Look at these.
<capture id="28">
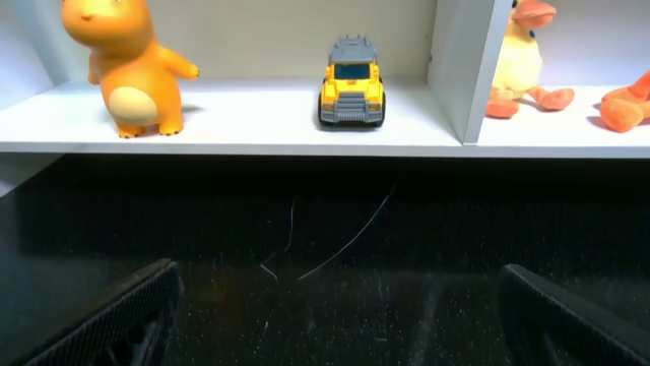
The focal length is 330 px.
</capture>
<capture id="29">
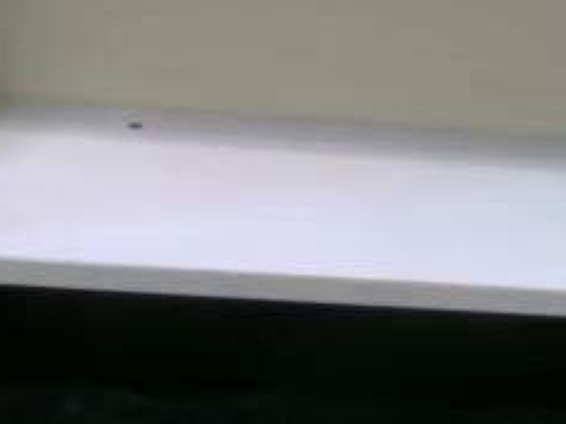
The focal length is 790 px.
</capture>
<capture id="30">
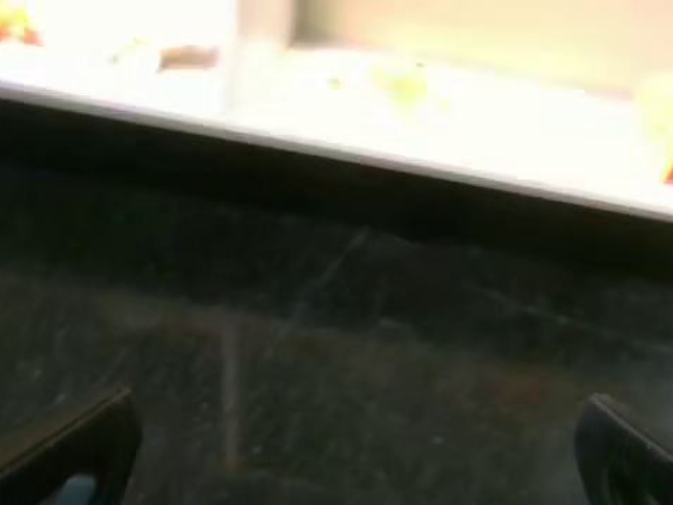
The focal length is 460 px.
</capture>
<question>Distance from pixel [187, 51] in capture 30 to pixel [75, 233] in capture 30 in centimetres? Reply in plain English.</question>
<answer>Approximately 14 centimetres.</answer>
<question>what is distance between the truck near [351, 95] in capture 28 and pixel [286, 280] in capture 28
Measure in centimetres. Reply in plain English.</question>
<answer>17 centimetres or so.</answer>
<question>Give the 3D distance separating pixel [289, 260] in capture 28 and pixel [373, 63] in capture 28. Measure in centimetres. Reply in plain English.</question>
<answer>20 centimetres or so.</answer>
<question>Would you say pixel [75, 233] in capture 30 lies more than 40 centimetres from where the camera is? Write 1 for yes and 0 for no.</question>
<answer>0</answer>
